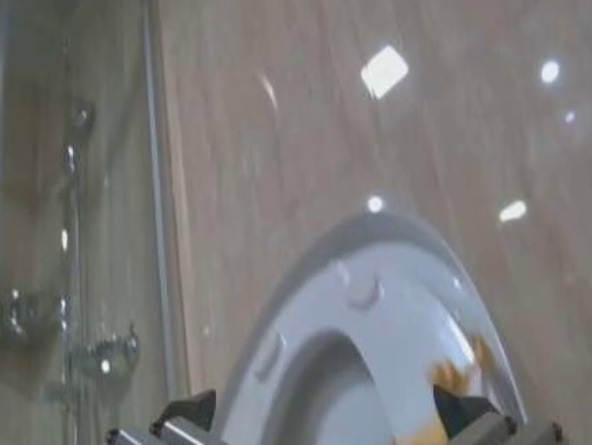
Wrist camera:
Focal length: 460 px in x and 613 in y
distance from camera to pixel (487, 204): 61cm.
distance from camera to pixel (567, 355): 50cm.
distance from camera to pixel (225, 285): 100cm.
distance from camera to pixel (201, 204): 111cm.
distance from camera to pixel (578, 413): 48cm.
